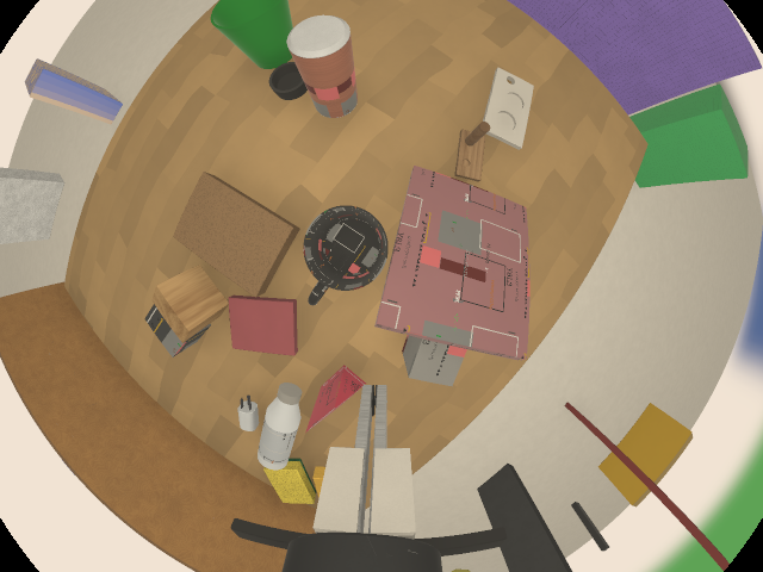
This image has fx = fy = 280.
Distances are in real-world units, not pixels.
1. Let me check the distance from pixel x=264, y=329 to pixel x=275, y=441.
Approximately 6 inches
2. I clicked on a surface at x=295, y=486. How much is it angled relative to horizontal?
Approximately 0 degrees
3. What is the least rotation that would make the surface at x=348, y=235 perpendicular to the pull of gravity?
Approximately 0 degrees
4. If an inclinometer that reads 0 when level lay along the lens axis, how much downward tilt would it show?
Approximately 80 degrees
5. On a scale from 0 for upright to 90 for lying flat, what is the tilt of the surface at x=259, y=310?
Approximately 90 degrees
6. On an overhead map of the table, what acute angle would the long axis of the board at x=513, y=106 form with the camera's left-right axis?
Approximately 72 degrees
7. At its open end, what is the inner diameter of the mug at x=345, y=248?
Approximately 3 inches
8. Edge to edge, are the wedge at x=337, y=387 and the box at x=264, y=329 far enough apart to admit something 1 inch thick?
Yes
